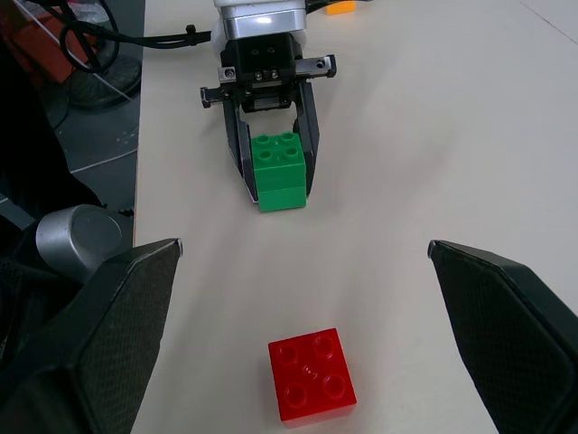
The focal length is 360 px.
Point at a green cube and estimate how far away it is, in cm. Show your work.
Position in the image: (280, 169)
Edges: (276, 136), (284, 209)
Apparent span = √((284 − 276)² + (209 − 136)²) = 73 px
Real span ≈ 4.6 cm
Distance = focal length × real span / apparent span = 360 × 4.6 / 73 = 22.7 cm
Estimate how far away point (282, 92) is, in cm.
24.2
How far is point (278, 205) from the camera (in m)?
0.229
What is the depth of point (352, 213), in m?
0.228
